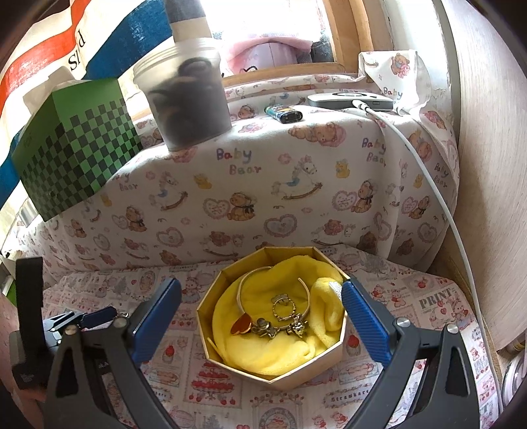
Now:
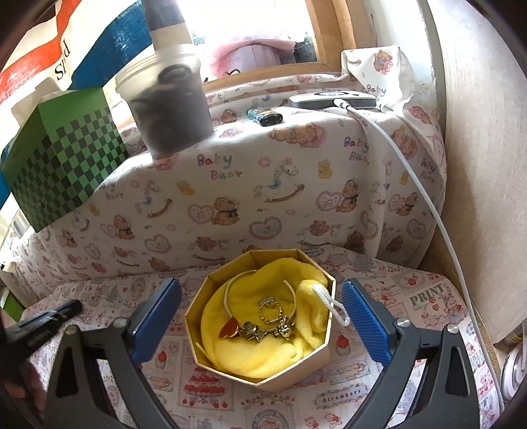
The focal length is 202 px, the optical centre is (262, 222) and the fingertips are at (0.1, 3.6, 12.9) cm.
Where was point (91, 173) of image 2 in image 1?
[105, 164]
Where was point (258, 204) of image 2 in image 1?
[275, 201]
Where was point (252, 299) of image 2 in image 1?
[266, 296]
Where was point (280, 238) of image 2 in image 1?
[295, 236]
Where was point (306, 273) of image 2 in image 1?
[322, 271]
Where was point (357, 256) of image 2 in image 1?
[369, 257]
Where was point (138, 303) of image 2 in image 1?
[145, 298]
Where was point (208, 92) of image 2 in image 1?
[226, 88]
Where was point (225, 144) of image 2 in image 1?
[245, 139]
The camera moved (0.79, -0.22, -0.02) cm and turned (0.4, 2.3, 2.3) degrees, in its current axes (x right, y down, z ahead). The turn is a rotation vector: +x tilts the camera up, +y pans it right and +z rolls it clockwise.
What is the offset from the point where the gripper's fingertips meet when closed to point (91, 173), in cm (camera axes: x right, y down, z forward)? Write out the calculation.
In image 1: (105, 164)
Lens distortion: too large to triangulate
Depth by eye ≈ 17.1 cm
Right of the camera ≈ -20.3 cm
Down from the camera ≈ -5.8 cm
Offset = (right, down, depth) - fingertips = (-20.3, -5.8, 17.1) - (0.1, 3.6, 12.9) = (-20.4, -9.4, 4.2) cm
Would closing now pinch that exact spot? no
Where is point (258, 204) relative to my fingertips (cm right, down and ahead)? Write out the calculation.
In image 1: (275, 201)
Lens distortion: small
With the camera's turn undone = (275, 201) rotated by (-0.4, -2.3, -2.3) degrees = (266, 202)
Shift in x = 266 - 258 = 8 px, too small to triangulate
Depth by eye ≈ 19.8 cm
Right of the camera = (x - centre x) · depth / focal length = (258 - 262) · 19.8 / 202 = -0.4 cm
Down from the camera = (y - centre y) · depth / focal length = (204 - 222) · 19.8 / 202 = -1.8 cm
Offset = (right, down, depth) - fingertips = (-0.4, -1.8, 19.8) - (0.1, 3.6, 12.9) = (-0.5, -5.4, 6.9) cm
Would closing now pinch that exact spot? no
